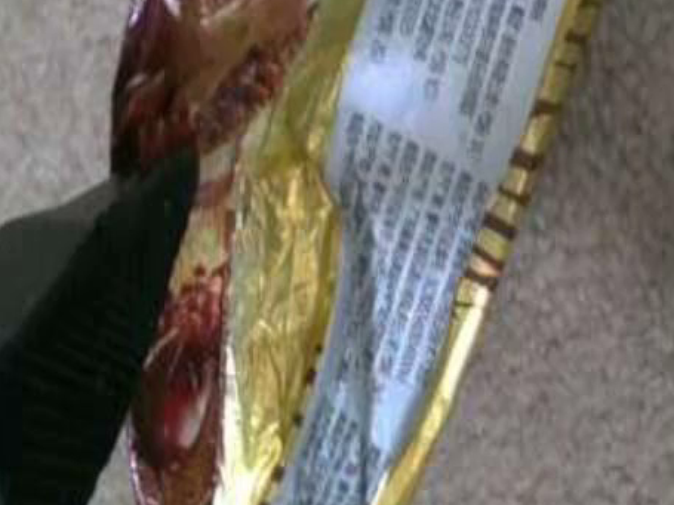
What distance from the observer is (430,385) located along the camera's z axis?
128mm

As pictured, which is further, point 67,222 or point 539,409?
point 539,409

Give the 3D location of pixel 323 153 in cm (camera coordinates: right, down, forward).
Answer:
(-0.2, -1.3, 12.9)

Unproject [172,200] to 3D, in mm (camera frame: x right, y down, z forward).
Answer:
(-25, -6, 119)

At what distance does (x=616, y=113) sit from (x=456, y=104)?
3.2 centimetres

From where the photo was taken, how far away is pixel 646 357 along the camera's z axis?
0.132 m

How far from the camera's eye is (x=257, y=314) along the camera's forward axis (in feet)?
0.435

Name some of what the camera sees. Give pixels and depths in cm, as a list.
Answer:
- gold-and-white snack wrapper [436, 59]: 12.0 cm

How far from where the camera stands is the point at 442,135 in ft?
0.399

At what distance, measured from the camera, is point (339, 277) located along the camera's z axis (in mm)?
130

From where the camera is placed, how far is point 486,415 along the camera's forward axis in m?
0.143

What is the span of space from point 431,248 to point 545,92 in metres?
0.028

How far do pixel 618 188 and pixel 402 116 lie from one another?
0.042 meters

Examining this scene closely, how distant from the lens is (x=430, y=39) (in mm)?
120

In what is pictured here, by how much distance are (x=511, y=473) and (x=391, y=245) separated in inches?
1.76

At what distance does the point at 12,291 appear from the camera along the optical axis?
9.0 cm
